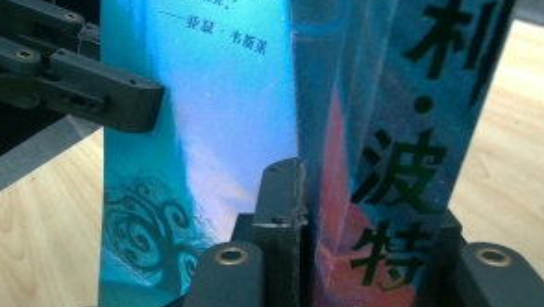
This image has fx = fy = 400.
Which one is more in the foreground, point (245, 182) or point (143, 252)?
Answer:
point (245, 182)
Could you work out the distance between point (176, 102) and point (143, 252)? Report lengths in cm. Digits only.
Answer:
7.3
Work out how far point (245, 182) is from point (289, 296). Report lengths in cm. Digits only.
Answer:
7.8
